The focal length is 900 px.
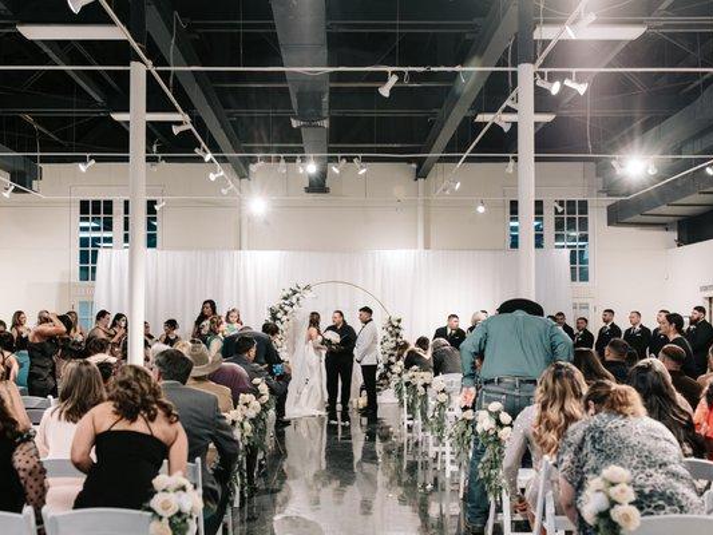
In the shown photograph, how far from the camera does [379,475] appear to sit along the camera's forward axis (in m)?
8.61

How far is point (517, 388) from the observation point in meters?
6.24

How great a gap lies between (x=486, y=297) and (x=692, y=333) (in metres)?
5.17

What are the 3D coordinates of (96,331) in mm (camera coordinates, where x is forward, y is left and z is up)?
(9692, 2788, -683)

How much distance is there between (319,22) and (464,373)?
402 cm

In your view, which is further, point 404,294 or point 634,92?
point 404,294

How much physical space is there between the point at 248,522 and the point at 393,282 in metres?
10.8

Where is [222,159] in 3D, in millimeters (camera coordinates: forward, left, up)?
(17944, 2657, 2139)

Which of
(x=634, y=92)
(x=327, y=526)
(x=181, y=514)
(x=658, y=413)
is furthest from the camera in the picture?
(x=634, y=92)

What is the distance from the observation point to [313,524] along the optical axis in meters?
6.57

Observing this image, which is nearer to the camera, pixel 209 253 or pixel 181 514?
pixel 181 514

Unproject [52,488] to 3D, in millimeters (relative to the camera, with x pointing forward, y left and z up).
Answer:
(4501, 1516, -1105)

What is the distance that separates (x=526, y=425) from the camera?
511 cm

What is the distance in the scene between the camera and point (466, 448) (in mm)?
6375

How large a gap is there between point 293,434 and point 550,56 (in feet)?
19.7

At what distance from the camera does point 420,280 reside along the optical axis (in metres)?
17.2

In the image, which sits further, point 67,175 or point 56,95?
point 67,175

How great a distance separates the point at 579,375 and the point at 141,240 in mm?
5206

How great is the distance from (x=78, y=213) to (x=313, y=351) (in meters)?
7.13

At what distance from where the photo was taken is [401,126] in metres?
16.8

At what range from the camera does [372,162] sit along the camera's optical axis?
60.8 ft

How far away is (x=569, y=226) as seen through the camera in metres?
18.8

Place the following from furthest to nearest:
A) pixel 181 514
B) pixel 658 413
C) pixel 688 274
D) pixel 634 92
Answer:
1. pixel 688 274
2. pixel 634 92
3. pixel 658 413
4. pixel 181 514
